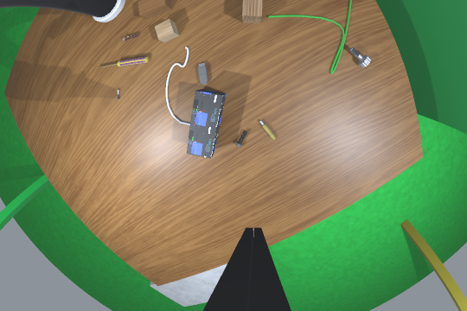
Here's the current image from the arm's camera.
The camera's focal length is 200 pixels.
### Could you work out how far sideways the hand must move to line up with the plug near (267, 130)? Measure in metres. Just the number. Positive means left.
-0.015

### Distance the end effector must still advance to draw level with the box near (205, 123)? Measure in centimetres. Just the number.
22.6

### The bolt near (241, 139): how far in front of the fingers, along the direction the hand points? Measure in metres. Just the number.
0.275

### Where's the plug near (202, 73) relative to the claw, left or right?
left

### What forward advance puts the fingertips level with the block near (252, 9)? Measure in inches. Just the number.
9.5

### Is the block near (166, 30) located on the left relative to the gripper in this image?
yes

